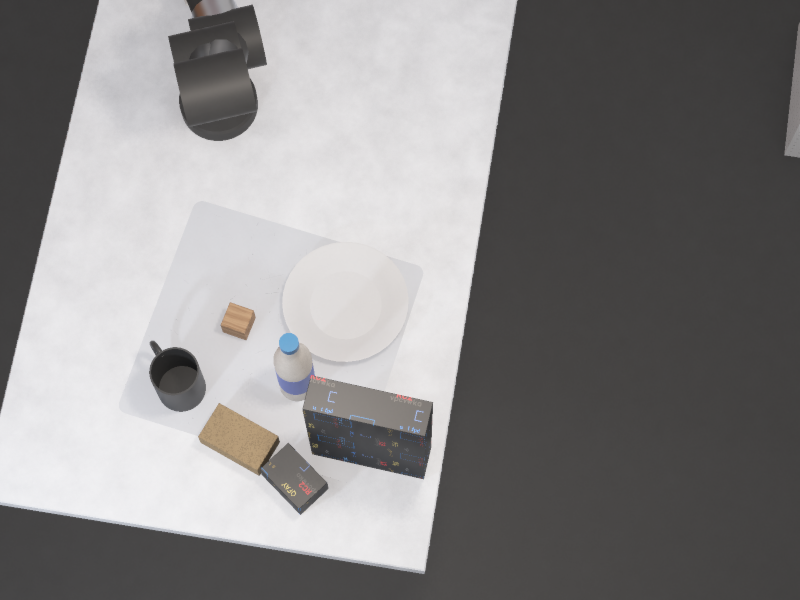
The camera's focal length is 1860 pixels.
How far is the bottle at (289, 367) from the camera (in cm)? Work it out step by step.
Actual size ≈ 5.7 cm
Edges: (276, 371), (312, 362)
Size in the image = √((312 - 276)² + (371 - 362)²) = 37 px
Distance = focal length · actual size / size in the image = 1860 · 5.7 / 37 = 286.5 cm
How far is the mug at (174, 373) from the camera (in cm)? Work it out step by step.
Actual size ≈ 10.8 cm
Edges: (165, 349), (189, 409)
Size in the image = √((189 - 165)² + (409 - 349)²) = 65 px
Distance = focal length · actual size / size in the image = 1860 · 10.8 / 65 = 309.0 cm
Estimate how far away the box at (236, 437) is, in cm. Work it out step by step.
Actual size ≈ 11.8 cm
Edges: (207, 421), (270, 457)
Size in the image = √((270 - 207)² + (457 - 421)²) = 73 px
Distance = focal length · actual size / size in the image = 1860 · 11.8 / 73 = 300.7 cm
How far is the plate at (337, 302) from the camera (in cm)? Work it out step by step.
Actual size ≈ 20.5 cm
Edges: (282, 302), (407, 302)
Size in the image = 407 - 282 = 125 px
Distance = focal length · actual size / size in the image = 1860 · 20.5 / 125 = 305.0 cm
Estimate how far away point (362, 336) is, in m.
3.04
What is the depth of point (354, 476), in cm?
297.6
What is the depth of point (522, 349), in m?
3.69
